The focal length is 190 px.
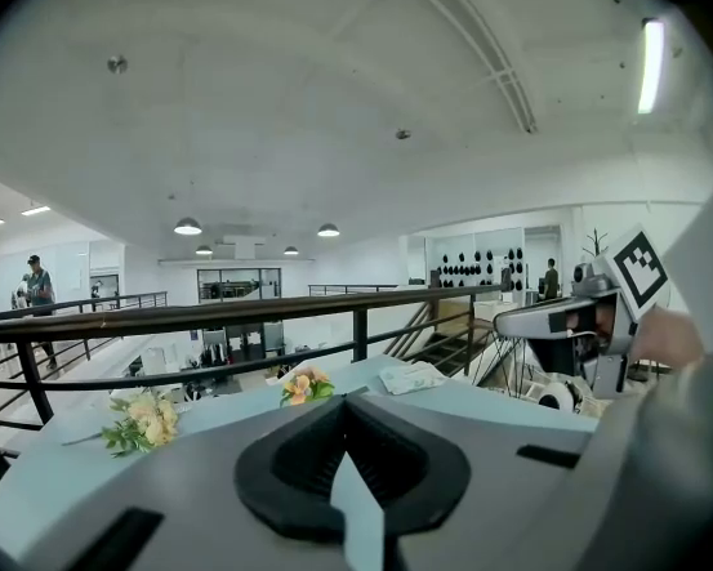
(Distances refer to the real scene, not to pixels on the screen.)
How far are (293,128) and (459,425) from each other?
366.7 centimetres

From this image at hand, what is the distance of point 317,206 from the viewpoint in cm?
495.9

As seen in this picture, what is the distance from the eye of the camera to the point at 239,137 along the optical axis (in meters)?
2.392

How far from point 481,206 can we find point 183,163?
517.2 centimetres

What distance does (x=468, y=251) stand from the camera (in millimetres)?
4767

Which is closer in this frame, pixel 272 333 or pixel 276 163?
pixel 276 163

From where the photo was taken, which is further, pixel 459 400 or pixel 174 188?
pixel 174 188

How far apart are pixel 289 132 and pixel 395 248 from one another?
326.8 centimetres

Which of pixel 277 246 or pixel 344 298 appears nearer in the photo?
pixel 344 298

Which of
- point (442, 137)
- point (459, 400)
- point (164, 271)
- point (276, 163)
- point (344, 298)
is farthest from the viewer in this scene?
point (164, 271)

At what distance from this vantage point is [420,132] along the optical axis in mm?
2756

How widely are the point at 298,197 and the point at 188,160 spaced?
2.521 metres

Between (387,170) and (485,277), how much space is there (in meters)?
3.454

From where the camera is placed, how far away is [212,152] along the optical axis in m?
2.494

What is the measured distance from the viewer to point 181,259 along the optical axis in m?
4.843

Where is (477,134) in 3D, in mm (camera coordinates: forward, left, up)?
(2660, -2124, 2617)

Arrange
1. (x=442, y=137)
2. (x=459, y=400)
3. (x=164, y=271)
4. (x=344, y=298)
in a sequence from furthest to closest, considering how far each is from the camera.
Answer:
1. (x=164, y=271)
2. (x=442, y=137)
3. (x=344, y=298)
4. (x=459, y=400)

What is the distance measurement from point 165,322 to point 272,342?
6.782 metres

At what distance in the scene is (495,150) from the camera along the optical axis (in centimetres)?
254.7

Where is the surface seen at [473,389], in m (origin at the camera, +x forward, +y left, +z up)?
(0.503, -0.361, -0.310)

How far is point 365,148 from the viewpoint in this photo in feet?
10.432

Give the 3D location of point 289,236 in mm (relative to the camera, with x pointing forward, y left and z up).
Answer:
(6153, 2198, 1647)

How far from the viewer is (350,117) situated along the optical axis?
247.2 cm
